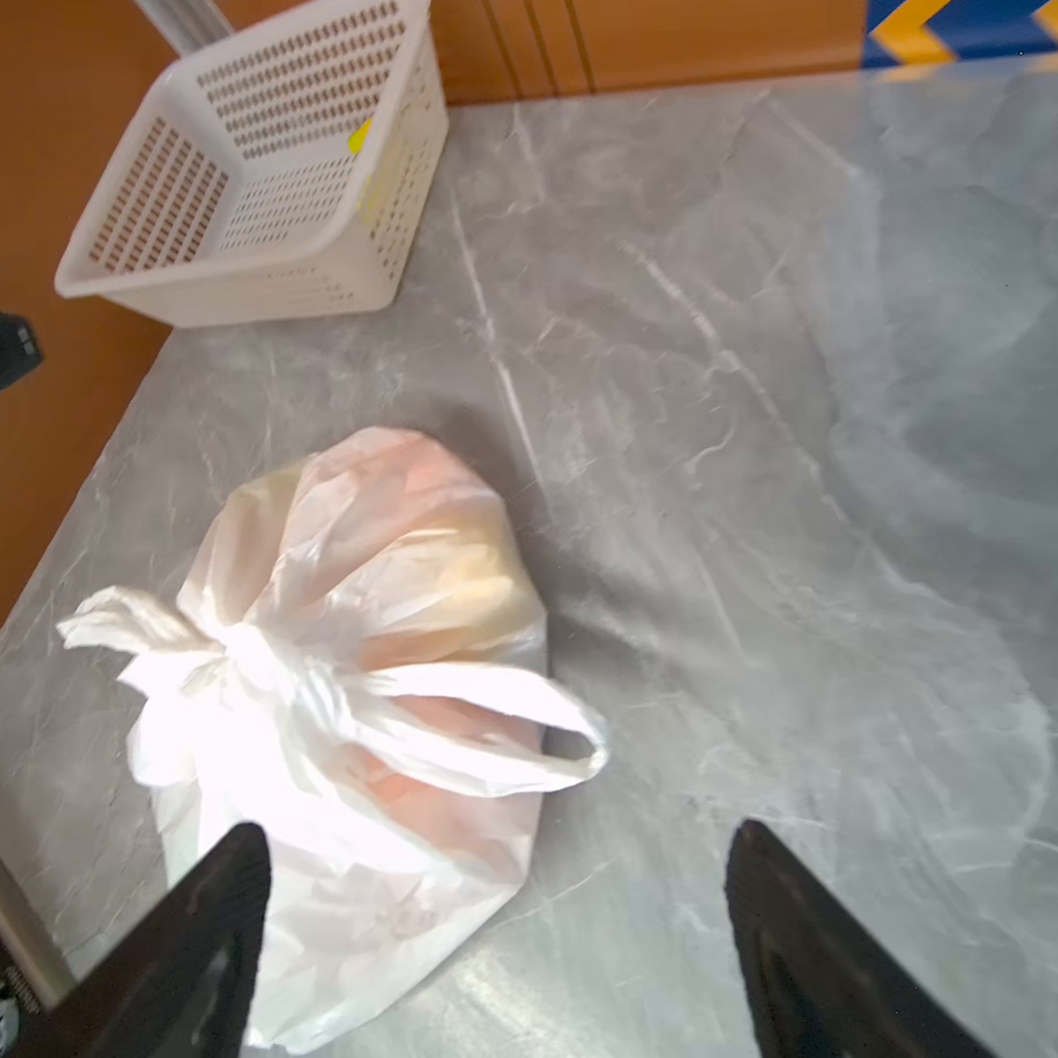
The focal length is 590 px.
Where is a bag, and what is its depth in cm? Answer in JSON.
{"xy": [353, 703], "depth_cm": 23.8}
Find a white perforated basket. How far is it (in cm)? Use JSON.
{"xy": [242, 222], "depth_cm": 62.7}
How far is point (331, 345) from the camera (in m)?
0.509
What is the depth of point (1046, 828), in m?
0.229
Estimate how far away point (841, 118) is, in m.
0.377
